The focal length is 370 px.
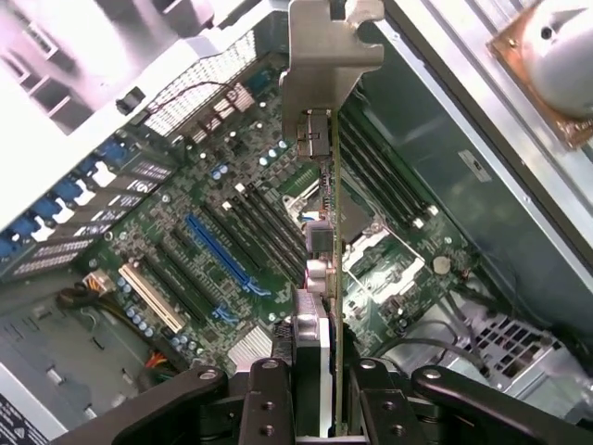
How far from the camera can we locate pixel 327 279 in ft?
0.437

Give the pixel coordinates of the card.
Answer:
(320, 240)

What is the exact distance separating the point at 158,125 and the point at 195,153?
0.239ft

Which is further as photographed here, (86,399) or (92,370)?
(92,370)

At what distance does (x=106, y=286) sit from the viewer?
0.357 metres

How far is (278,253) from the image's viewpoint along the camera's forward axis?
380 mm

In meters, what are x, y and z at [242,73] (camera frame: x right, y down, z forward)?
(-0.050, -0.143, 0.340)

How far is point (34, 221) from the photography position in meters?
0.259

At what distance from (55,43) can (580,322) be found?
1.814 feet

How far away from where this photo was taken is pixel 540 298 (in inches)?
13.48

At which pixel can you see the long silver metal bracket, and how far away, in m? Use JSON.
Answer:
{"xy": [325, 56], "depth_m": 0.096}

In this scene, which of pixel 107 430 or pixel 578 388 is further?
pixel 578 388

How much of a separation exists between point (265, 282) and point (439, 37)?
32.9cm

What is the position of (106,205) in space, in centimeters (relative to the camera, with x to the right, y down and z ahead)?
(-16.1, -1.8, 30.7)

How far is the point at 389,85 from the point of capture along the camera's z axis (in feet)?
0.952

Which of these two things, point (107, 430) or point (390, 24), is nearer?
point (107, 430)

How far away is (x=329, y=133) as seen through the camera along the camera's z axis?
0.125 m

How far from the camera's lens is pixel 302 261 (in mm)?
379

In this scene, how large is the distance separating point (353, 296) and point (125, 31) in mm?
366
